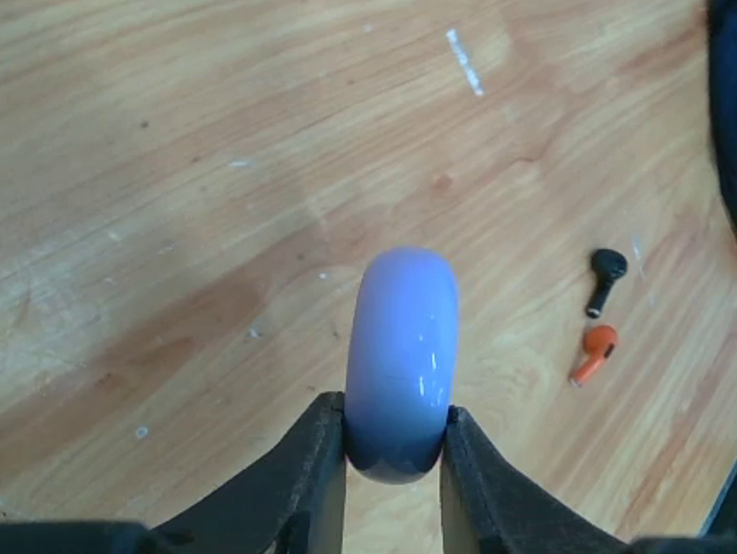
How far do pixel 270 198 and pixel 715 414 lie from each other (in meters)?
0.333

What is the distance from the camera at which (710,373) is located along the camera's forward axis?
0.394 meters

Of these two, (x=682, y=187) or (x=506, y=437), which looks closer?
(x=506, y=437)

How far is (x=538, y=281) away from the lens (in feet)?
0.911

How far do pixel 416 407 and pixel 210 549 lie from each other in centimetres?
5.7

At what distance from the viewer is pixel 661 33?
0.367 metres

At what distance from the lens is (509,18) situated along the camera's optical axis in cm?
27.3

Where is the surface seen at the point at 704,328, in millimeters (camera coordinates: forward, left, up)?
(390, -200, -30)

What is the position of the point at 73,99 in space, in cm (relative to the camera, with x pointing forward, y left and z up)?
(15.8, 6.7, 4.0)

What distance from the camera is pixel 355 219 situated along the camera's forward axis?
0.213 meters

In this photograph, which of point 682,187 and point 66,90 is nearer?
point 66,90

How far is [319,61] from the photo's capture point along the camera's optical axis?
8.14 inches

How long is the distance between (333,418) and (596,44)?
0.260 metres

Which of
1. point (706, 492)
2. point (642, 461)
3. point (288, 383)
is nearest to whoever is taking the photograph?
point (288, 383)

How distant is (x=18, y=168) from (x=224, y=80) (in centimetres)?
5.9

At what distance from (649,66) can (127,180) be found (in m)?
0.291

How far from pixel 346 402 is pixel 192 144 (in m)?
0.088

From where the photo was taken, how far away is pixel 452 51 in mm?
248

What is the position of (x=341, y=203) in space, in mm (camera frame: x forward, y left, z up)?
(209, 8, 22)

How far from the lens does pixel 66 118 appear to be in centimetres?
15.7

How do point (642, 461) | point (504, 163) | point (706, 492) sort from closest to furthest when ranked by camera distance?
point (504, 163), point (642, 461), point (706, 492)

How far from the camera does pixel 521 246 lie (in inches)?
10.67

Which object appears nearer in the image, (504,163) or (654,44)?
(504,163)
